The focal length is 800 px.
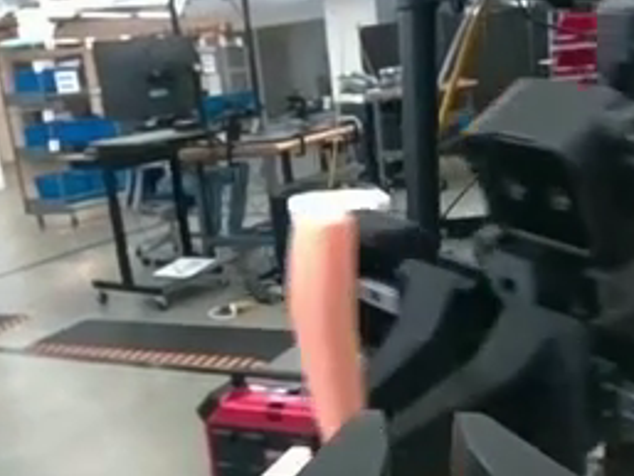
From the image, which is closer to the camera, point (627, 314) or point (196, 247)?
point (627, 314)

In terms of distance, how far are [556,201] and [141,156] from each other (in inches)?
178.82

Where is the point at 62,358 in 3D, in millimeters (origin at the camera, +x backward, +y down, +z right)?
(-3871, 589, -1225)

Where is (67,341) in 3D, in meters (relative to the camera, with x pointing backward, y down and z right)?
(-4.103, 0.535, -1.270)

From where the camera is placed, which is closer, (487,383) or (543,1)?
(487,383)

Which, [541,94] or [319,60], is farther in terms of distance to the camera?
[319,60]

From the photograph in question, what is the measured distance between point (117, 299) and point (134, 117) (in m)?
1.068

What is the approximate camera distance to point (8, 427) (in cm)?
318.1

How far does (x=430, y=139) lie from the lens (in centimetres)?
106.0

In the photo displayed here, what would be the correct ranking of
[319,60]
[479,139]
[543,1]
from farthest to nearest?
[319,60], [543,1], [479,139]

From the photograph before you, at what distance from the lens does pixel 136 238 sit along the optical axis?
518.3 centimetres

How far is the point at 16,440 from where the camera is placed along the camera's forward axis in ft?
10.011

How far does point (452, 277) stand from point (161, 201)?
5078 millimetres

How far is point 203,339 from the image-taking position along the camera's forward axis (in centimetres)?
394.4

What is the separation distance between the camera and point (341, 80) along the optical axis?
5602 millimetres

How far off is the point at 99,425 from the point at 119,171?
2193mm

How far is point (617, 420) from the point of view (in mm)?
241

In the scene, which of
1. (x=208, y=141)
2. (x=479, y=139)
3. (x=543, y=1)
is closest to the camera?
(x=479, y=139)

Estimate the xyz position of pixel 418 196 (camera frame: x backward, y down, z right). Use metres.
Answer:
(-1.076, -0.055, 0.137)

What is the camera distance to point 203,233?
16.520 feet

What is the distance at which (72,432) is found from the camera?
307.5 centimetres

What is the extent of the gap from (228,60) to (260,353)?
8.356ft

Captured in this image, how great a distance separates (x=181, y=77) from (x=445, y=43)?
364.2 cm
